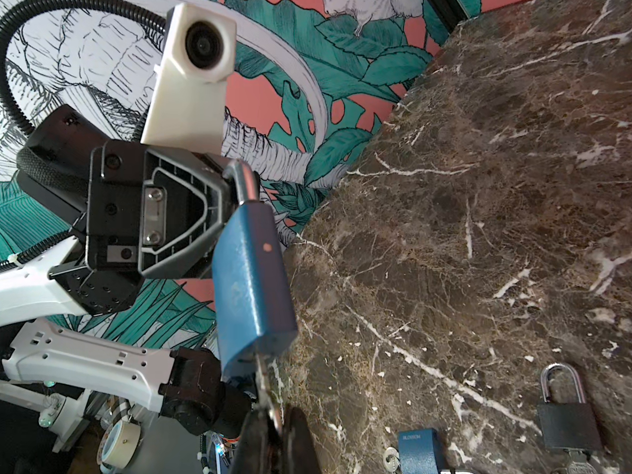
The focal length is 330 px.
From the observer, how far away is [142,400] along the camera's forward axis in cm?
40.5

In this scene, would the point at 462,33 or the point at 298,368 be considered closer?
the point at 298,368

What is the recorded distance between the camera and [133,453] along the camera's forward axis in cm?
70.3

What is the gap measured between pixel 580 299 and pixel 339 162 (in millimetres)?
530

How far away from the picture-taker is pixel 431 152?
54.6cm

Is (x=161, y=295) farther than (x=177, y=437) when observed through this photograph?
Yes

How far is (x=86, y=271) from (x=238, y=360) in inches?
9.22

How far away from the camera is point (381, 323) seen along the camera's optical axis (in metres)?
0.43

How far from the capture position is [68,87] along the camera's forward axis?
53.0cm

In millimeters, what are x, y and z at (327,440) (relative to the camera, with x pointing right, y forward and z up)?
(11, 394, -222)

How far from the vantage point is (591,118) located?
1.278ft

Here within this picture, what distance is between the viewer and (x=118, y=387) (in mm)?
398

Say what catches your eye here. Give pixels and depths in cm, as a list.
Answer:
- key (264, 375): 9.3 cm

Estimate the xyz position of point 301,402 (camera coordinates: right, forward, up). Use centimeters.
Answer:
(-2.3, 45.4, -21.0)

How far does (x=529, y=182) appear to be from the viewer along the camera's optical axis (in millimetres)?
399

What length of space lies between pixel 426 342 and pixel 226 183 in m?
0.32

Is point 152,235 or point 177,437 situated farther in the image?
point 177,437

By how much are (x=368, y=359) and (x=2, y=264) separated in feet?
1.37
